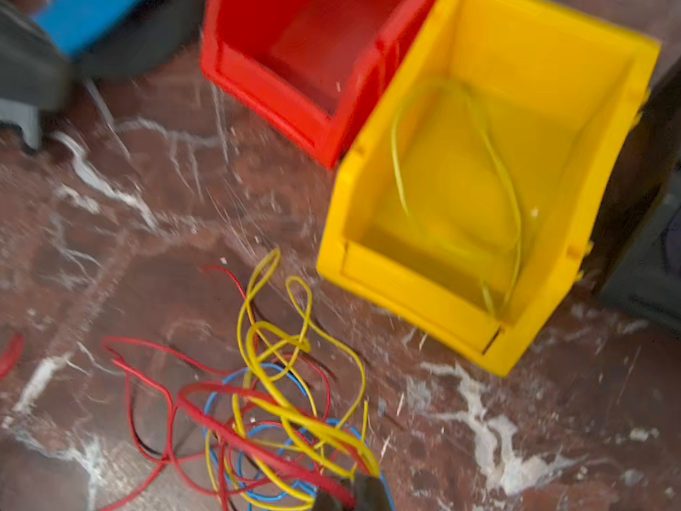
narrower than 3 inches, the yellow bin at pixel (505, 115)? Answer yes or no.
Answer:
No.
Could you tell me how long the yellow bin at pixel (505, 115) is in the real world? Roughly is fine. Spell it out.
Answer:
Seven inches.
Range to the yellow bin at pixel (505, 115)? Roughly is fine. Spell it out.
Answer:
Thirteen inches.
